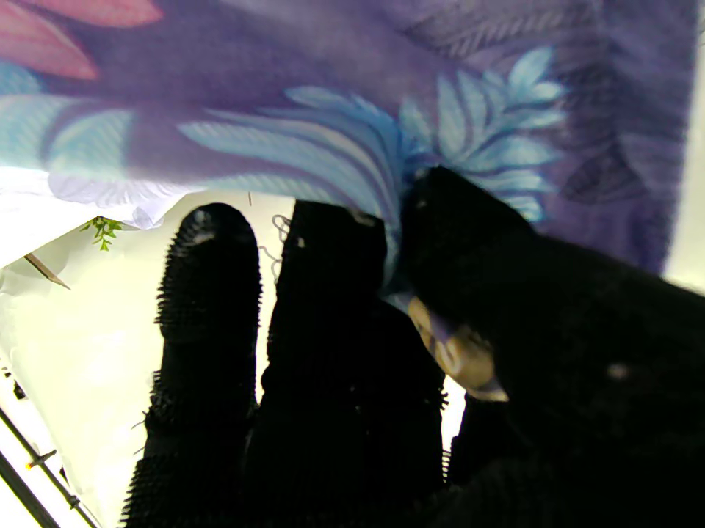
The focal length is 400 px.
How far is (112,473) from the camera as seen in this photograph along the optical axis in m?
0.615

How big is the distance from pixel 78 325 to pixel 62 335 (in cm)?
2.7

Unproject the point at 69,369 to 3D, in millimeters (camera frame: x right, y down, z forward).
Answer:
(-413, 155, 607)

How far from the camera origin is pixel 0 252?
44.0 centimetres

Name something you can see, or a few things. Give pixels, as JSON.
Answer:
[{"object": "cloth", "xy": [371, 147]}]

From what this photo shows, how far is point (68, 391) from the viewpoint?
60.9cm

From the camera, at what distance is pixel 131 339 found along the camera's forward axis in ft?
1.984

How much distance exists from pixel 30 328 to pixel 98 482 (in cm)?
25.1

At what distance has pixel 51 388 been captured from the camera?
0.609 meters

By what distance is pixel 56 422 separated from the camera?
613 mm

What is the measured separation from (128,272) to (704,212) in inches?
37.42

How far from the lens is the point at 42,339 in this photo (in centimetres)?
60.4

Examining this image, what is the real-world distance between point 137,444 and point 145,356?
0.133 m

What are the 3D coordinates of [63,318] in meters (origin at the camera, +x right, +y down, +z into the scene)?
(-0.417, 0.080, 0.603)

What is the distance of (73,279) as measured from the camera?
23.65 inches
